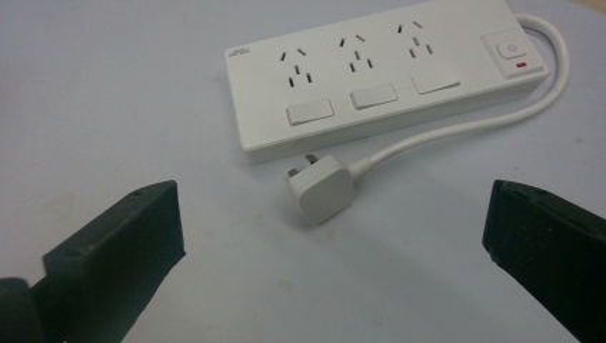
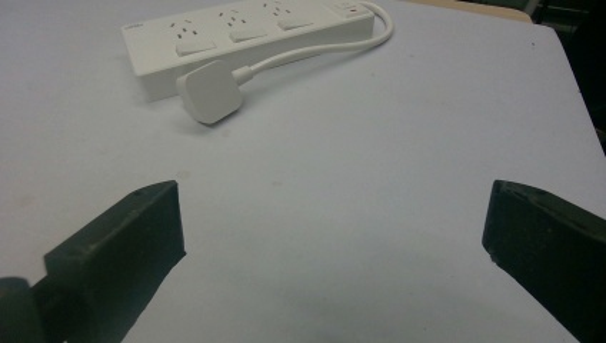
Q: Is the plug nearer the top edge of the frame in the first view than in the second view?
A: no
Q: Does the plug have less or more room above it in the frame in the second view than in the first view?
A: less
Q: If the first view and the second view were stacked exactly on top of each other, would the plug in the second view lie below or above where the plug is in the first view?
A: above
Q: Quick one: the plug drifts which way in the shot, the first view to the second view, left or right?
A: left
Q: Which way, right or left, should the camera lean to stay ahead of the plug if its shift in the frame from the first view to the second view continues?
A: left
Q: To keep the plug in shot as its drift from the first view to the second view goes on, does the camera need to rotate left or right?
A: left
